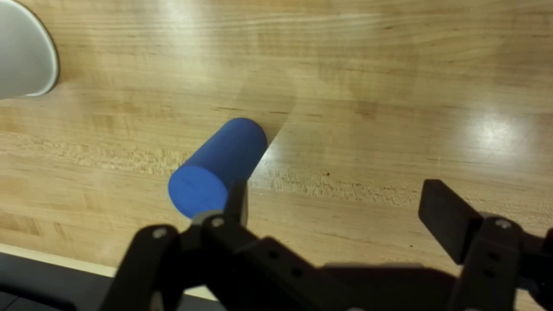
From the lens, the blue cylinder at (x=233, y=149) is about 18.8 centimetres away.
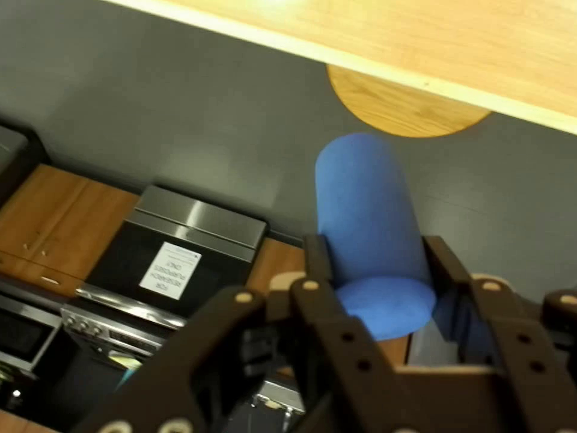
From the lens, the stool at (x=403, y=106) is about 88.3 centimetres away.
